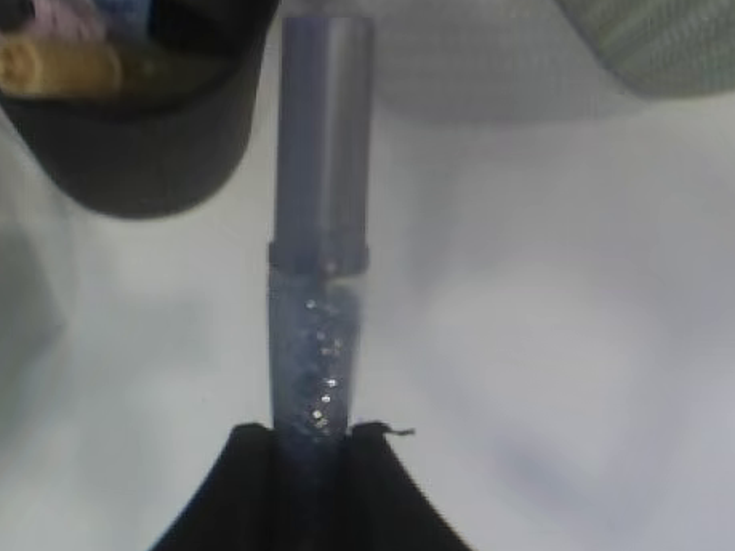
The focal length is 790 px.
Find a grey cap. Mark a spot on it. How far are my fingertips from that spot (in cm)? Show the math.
Where the fingertips would meet: pixel (306, 480), depth ≈ 12.0 cm
Grey cap: pixel (329, 50), depth ≈ 9.8 cm
Forward = object depth - fingertip depth = 9.8 - 12.0 = -2.2 cm
Right of the fingertips ≈ 0.2 cm
Down from the fingertips ≈ -5.9 cm
Straight-line distance = √(forward² + right² + down²) = √((-2.2)² + 0.2² + (-5.9)²) = 6.3 cm
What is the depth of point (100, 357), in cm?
26.7
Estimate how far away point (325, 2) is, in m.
0.30
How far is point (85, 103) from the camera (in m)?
0.18
